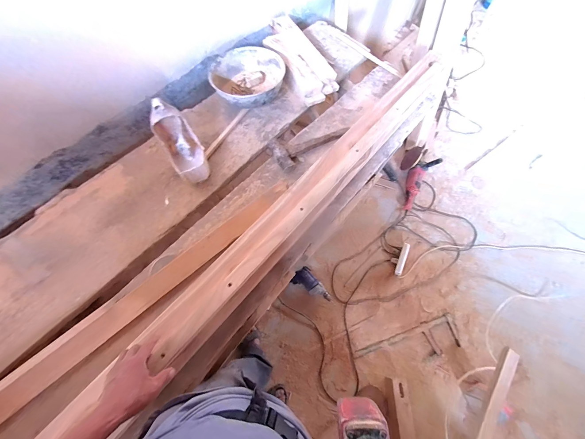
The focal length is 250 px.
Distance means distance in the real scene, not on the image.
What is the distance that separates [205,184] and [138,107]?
16.96 inches

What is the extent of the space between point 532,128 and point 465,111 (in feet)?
1.666

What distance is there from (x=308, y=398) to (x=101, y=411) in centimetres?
107.2

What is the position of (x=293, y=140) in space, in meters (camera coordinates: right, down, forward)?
(0.004, -0.297, 0.960)

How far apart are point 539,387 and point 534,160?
5.047 feet

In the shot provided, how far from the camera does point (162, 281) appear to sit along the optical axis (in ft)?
2.236

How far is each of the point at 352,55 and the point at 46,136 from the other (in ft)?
4.087

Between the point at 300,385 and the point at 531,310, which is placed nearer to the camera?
the point at 300,385

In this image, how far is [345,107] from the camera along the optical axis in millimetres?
1041

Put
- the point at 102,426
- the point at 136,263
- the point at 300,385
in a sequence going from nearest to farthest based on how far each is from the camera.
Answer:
1. the point at 102,426
2. the point at 136,263
3. the point at 300,385

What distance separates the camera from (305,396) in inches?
48.98

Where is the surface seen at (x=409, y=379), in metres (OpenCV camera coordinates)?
(0.604, 0.823, 1.312)

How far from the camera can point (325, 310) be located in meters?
1.386

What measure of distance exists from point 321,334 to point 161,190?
3.433 feet

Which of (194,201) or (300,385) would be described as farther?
(300,385)

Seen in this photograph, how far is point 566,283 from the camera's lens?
1.608m

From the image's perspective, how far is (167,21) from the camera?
2.818 feet

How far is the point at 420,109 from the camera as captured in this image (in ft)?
3.475

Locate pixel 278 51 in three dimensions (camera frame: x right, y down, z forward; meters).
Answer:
(-0.057, -0.661, 1.004)

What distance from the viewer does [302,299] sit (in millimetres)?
1384

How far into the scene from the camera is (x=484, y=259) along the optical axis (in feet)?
5.234

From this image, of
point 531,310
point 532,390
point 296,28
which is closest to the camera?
point 296,28

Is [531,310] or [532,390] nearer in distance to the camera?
[532,390]
